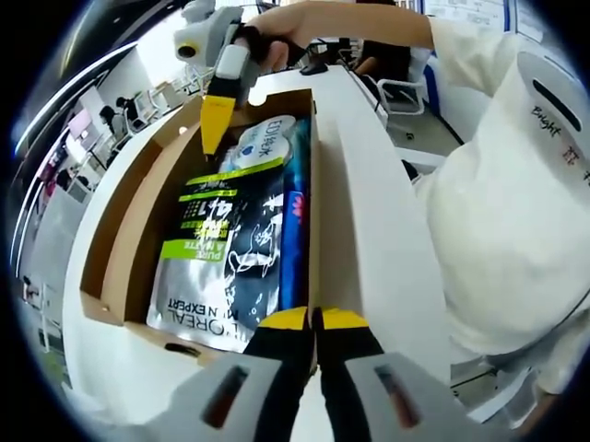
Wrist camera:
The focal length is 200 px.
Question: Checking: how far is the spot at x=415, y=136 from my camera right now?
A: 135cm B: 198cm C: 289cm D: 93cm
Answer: A

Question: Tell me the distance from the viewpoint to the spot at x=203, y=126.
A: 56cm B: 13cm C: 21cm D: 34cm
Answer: B

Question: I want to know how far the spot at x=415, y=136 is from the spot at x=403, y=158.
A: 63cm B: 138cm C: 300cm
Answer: B

